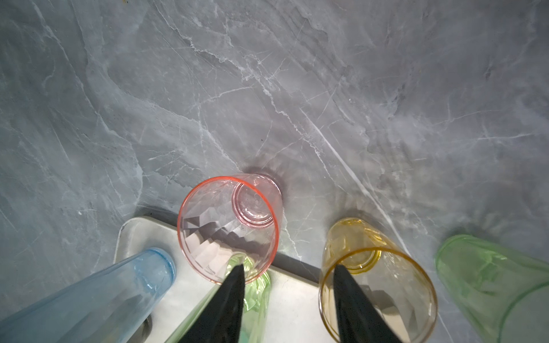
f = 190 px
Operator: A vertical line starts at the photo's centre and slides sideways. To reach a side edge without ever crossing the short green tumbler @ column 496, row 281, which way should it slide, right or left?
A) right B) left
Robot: B)
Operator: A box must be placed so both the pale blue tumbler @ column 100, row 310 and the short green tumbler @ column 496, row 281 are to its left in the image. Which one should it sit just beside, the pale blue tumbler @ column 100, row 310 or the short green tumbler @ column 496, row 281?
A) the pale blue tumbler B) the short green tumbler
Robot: B)
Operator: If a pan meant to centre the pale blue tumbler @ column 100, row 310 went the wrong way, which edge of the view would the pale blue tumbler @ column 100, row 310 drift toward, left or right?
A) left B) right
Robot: A)
